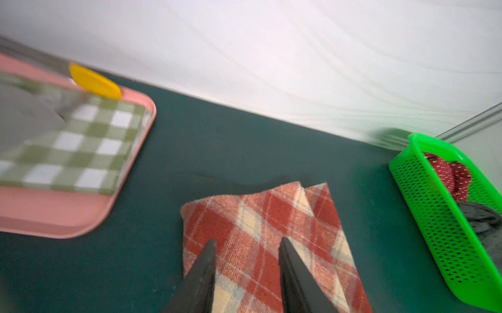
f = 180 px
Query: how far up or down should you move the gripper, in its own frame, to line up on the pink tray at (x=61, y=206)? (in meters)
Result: down 0.052
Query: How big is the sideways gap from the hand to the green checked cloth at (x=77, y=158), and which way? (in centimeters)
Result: left 21.5
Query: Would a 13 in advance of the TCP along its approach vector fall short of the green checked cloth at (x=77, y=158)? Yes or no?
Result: No.
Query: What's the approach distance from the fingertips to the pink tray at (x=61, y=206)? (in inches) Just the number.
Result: 3.5
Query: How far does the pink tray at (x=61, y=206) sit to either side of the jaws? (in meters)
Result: left 0.211
